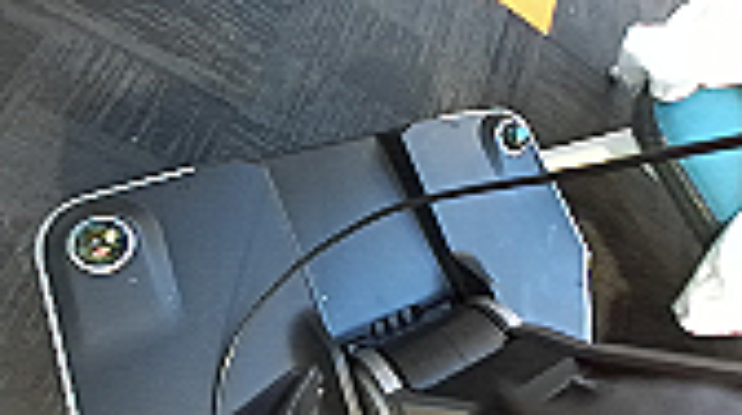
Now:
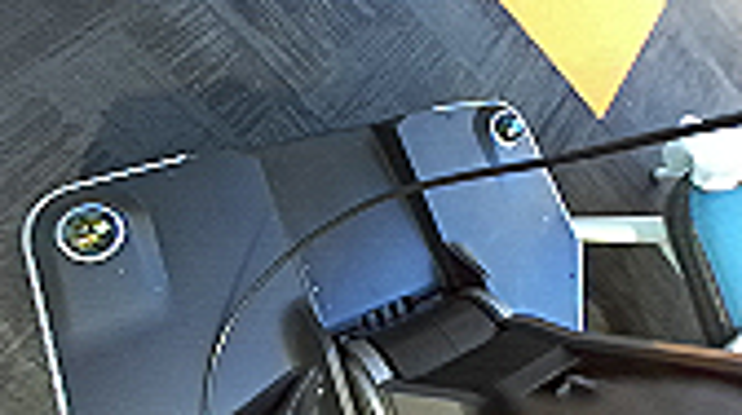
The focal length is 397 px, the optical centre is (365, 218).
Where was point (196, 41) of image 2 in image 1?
[115, 89]
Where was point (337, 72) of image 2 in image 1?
[273, 73]
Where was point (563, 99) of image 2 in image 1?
[505, 26]
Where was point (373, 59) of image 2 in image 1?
[305, 47]
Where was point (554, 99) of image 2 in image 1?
[496, 30]
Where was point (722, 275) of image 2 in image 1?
[697, 178]
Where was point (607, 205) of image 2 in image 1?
[573, 120]
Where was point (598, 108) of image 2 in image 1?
[541, 24]
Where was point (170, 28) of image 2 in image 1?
[82, 84]
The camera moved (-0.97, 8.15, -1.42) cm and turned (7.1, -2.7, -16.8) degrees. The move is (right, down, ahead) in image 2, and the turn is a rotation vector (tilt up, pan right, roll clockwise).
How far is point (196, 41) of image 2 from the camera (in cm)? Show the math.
Same point in image 1: (115, 89)
Lens distortion: small
With the camera's turn undone = (115, 89) rotated by (-7.1, 2.7, 16.8) degrees = (187, 84)
Parallax in y = 84 - 41 = 43 px
Pixels from centre = 84 - 218 = -134 px
Depth = (focal length * move down - pixels from centre * move ahead) / parallax = (397 * 8.15 - (-134) * (-1.42)) / 43 = (3235.55 - 190.28) / 43 = 3045.27 / 43 = 70.8 cm
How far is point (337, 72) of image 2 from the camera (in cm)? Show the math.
Same point in image 1: (273, 73)
Lens distortion: small
With the camera's turn undone = (273, 73) rotated by (-7.1, 2.7, 16.8) degrees = (332, 110)
Parallax in y = 110 - 72 = 38 px
Pixels from centre = 110 - 218 = -108 px
Depth = (focal length * move down - pixels from centre * move ahead) / parallax = (397 * 8.15 - (-108) * (-1.42)) / 38 = (3235.55 - 153.36) / 38 = 3082.19 / 38 = 81.1 cm
